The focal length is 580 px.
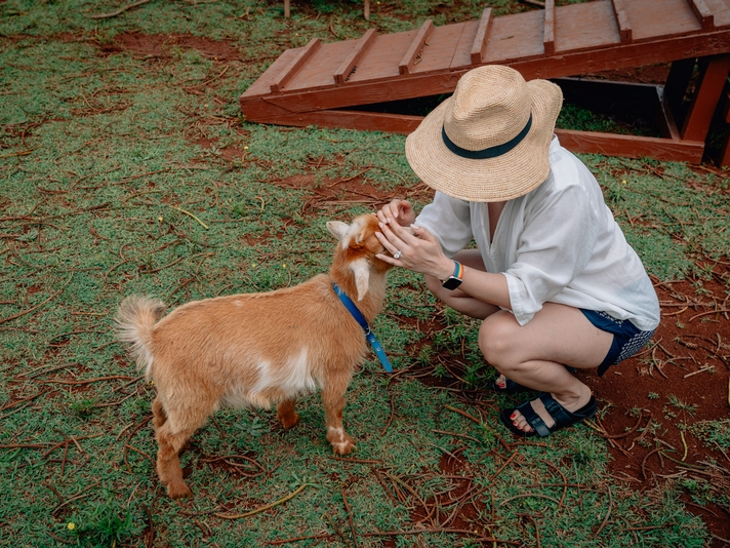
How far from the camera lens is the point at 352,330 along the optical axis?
302 cm

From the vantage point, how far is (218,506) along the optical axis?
9.74 ft

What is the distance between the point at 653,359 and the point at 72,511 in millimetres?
3550

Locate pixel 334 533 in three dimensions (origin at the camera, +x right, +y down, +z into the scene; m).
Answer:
(-0.15, 1.29, 2.87)

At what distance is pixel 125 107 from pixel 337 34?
139 inches

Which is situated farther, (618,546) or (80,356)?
(80,356)

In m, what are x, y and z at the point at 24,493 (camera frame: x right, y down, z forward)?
(-1.76, 1.13, 2.98)

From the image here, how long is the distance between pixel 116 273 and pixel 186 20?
6.17 metres

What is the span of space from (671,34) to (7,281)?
5.86 m

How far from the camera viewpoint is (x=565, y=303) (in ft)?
9.89

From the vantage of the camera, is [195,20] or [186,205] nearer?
[186,205]

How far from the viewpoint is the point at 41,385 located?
3.54 metres

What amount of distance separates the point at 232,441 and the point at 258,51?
249 inches

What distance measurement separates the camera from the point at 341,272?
9.96 feet

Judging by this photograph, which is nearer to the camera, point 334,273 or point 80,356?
point 334,273

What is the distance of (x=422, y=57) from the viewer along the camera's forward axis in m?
6.14

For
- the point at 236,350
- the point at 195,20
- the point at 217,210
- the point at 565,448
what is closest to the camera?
the point at 236,350

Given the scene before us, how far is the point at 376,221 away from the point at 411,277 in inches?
65.2

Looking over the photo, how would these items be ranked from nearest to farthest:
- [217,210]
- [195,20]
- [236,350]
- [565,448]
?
[236,350] → [565,448] → [217,210] → [195,20]

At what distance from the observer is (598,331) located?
119 inches

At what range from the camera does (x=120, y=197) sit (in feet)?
17.1

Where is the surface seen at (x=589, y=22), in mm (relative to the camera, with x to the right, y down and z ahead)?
(2338, -2627, 6023)

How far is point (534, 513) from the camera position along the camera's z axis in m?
2.96
